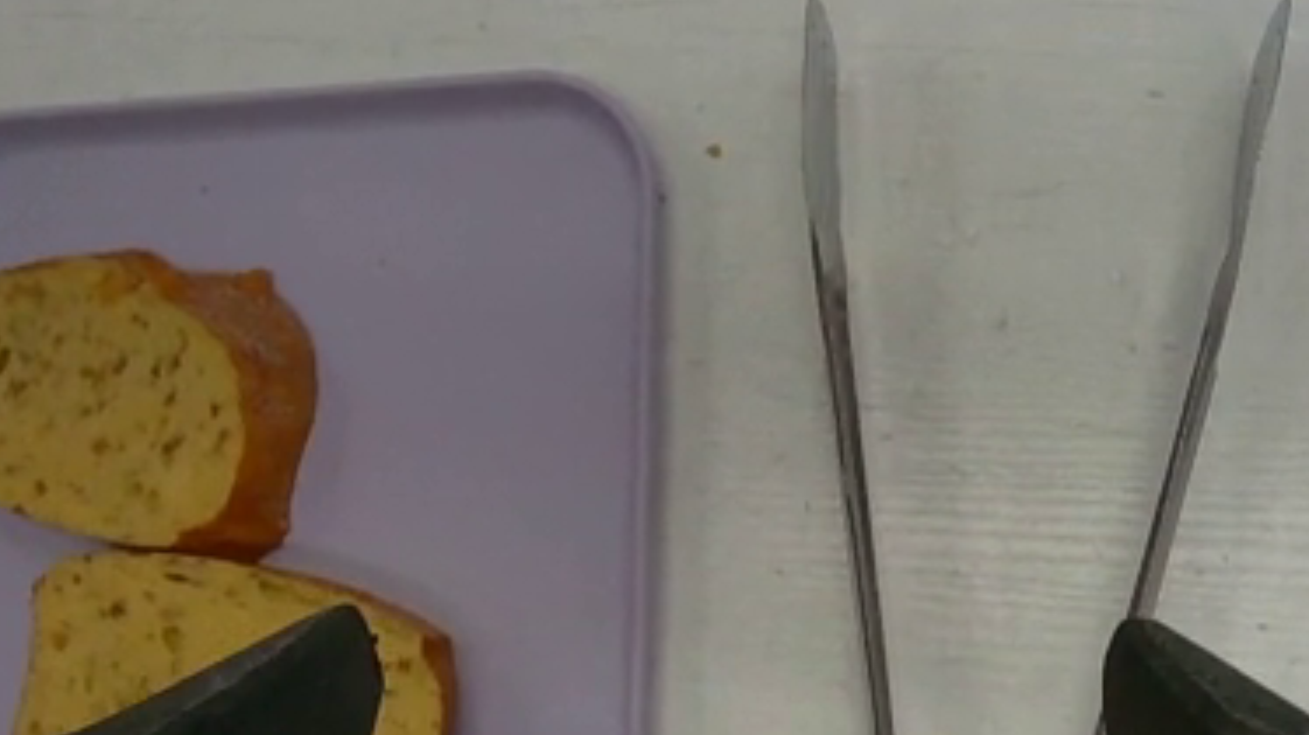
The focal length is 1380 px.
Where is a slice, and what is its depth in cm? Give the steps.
Pixel: (127, 400)
Opposite edges: (79, 534), (122, 254)
Span in the image = √((122 − 79)² + (534 − 254)²) = 283 px
Physical span ≈ 7.4 cm
Distance from the camera = focal length × physical span / span in the image = 1380 × 7.4 / 283 = 36.1 cm
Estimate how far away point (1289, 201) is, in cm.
32.9
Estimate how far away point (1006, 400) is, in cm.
33.4
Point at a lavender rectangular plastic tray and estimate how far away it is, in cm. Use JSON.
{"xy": [460, 232], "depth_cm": 36.3}
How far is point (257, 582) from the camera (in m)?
0.33
